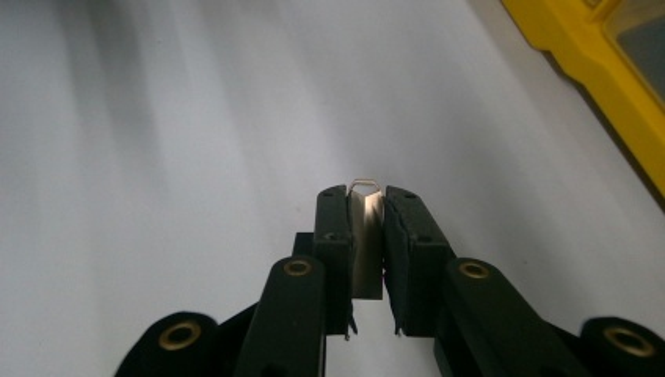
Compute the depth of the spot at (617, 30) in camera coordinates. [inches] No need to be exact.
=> 6 inches or so.
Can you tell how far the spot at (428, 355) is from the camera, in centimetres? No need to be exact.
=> I'd estimate 14 centimetres.
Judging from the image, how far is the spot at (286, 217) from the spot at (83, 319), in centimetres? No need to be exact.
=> Just about 10 centimetres.
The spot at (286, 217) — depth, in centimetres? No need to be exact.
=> Approximately 16 centimetres.
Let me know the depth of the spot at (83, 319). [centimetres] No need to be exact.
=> Around 15 centimetres.
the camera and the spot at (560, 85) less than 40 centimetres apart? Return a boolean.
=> True
